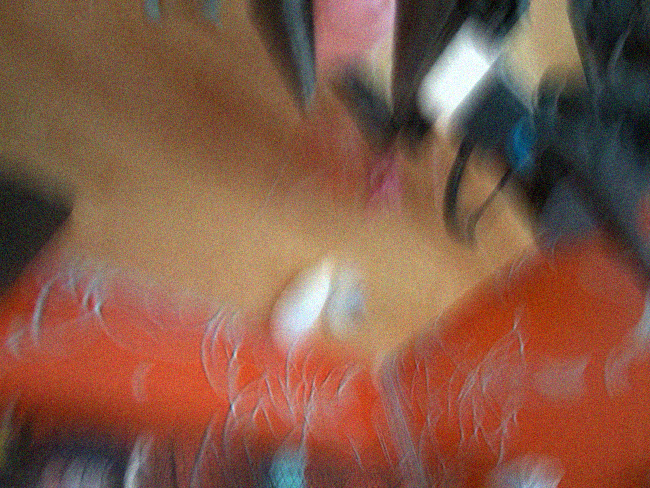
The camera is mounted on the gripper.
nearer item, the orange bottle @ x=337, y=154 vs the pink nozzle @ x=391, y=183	The orange bottle
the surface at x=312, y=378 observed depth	70 centimetres
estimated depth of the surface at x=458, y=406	69 centimetres
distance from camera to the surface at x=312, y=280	55 centimetres
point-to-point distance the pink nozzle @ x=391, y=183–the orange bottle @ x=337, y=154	16 centimetres
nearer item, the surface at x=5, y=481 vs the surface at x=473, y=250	The surface at x=5, y=481
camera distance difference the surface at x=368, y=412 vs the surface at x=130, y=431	31 centimetres
